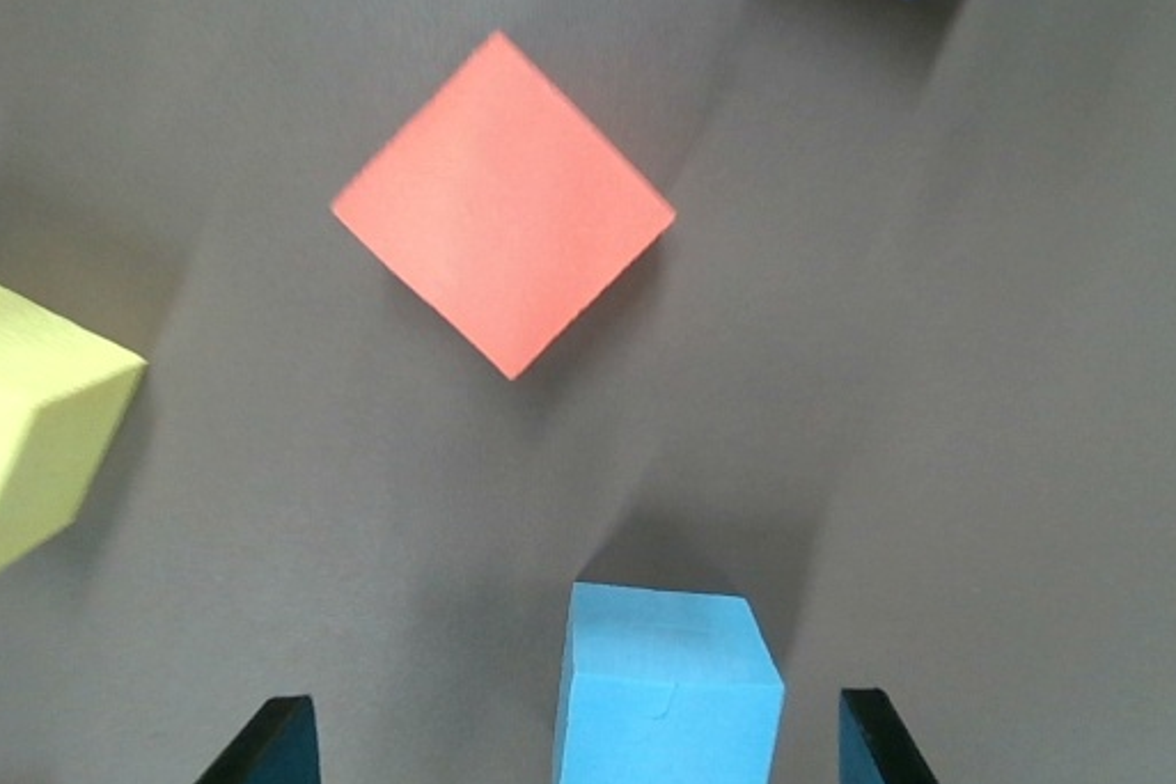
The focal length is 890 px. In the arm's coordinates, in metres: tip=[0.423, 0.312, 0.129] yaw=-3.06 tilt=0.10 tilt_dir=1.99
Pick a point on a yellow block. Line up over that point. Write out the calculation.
Yellow block: at (14, 397)
Where the gripper would land: (587, 482)
Offset right in the picture ≈ -0.141 m
Offset up in the picture ≈ 0.046 m
Picture right, in the arm's axes = (cos(yaw), sin(yaw)) = (cos(-3.06), sin(-3.06)) = (-0.997, -0.082)
Picture up, in the arm's axes = (-sin(yaw), cos(yaw)) = (0.082, -0.997)
Move = offset right × picture right + offset up × picture up = -0.141 × (-0.997, -0.082) + 0.046 × (0.082, -0.997) = (0.144, -0.034) m
Target = tip + move = (0.423, 0.312) + (0.144, -0.034) = (0.567, 0.278) m
Length of the move = √(0.144² + (-0.034)²) = 0.148 m
Already lined up (within 0.02 m)? 0.148 ≥ 0.02, so no
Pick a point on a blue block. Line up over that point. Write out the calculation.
Blue block: at (670, 679)
Where the gripper would land: (587, 482)
Offset right in the picture ≈ 0.023 m
Offset up in the picture ≈ -0.039 m
Picture right, in the arm's axes = (cos(yaw), sin(yaw)) = (cos(-3.06), sin(-3.06)) = (-0.997, -0.082)
Picture up, in the arm's axes = (-sin(yaw), cos(yaw)) = (0.082, -0.997)
Move = offset right × picture right + offset up × picture up = 0.023 × (-0.997, -0.082) + (-0.039) × (0.082, -0.997) = (-0.026, 0.037) m
Target = tip + move = (0.423, 0.312) + (-0.026, 0.037) = (0.397, 0.349) m
Length of the move = √((-0.026)² + 0.037²) = 0.045 m
Already lined up (within 0.02 m)? 0.045 ≥ 0.02, so no
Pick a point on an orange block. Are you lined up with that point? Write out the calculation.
Orange block: at (503, 207)
Where the gripper would land: (587, 482)
Offset right in the picture ≈ -0.017 m
Offset up in the picture ≈ 0.090 m
Picture right, in the arm's axes = (cos(yaw), sin(yaw)) = (cos(-3.06), sin(-3.06)) = (-0.997, -0.082)
Picture up, in the arm's axes = (-sin(yaw), cos(yaw)) = (0.082, -0.997)
Move = offset right × picture right + offset up × picture up = -0.017 × (-0.997, -0.082) + 0.090 × (0.082, -0.997) = (0.024, -0.088) m
Target = tip + move = (0.423, 0.312) + (0.024, -0.088) = (0.447, 0.224) m
Length of the move = √(0.024² + (-0.088)²) = 0.091 m
Lined up (within 0.02 m)? 0.091 ≥ 0.02, so no
